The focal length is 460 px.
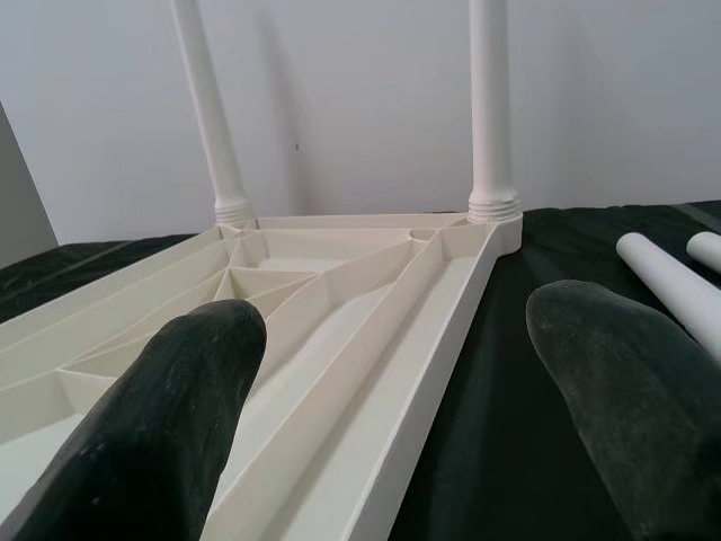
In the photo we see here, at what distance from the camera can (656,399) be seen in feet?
0.208

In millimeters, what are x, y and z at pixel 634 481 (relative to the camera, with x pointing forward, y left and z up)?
(69, -42, -33)

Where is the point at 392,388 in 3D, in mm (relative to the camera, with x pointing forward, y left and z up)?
(266, -19, -72)

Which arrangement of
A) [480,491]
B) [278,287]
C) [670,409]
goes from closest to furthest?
[670,409]
[480,491]
[278,287]

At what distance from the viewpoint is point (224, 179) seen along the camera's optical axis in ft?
1.982

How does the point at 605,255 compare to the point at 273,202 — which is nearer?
the point at 605,255

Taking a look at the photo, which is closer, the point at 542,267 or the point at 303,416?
the point at 303,416

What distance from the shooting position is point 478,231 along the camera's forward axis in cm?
46.0

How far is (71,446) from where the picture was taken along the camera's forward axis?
0.056 m

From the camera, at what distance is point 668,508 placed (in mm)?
63

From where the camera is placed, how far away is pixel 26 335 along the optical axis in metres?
0.356

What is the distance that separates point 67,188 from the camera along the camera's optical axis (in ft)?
2.618

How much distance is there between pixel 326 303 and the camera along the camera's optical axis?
1.224 ft

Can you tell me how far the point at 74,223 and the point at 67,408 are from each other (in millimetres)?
637

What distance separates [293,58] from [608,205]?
0.468 m

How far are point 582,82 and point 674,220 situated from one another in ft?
0.625

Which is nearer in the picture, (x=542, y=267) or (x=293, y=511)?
(x=293, y=511)

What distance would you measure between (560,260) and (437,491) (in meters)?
0.310

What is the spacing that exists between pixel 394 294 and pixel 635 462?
10.36 inches

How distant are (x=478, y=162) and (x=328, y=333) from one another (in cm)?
24.8

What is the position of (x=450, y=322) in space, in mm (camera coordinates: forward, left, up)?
(277, -55, -35)

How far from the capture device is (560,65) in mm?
539

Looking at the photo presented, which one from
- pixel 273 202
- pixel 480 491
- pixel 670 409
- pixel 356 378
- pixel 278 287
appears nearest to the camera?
pixel 670 409
